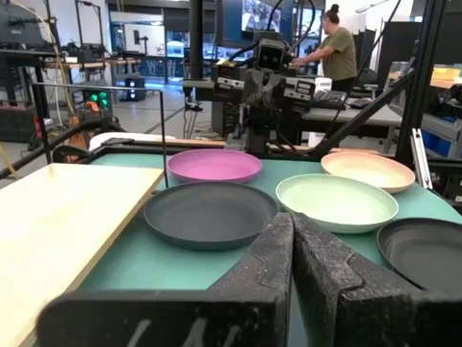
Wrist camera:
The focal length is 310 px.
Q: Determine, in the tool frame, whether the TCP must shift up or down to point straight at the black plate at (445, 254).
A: Down.
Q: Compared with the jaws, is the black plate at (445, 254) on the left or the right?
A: Right.
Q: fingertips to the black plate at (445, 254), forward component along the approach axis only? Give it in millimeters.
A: 255mm.
